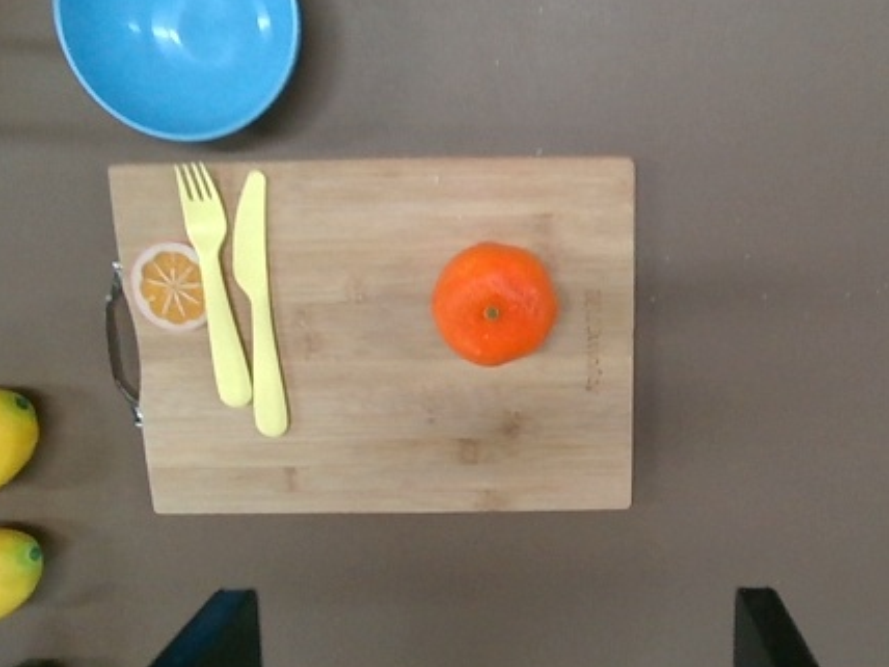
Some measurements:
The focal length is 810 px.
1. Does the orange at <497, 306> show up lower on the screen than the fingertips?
no
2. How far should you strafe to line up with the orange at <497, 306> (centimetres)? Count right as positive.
-2.1
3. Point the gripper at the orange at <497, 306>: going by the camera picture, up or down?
up
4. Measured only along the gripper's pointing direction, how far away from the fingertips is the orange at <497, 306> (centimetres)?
30.4
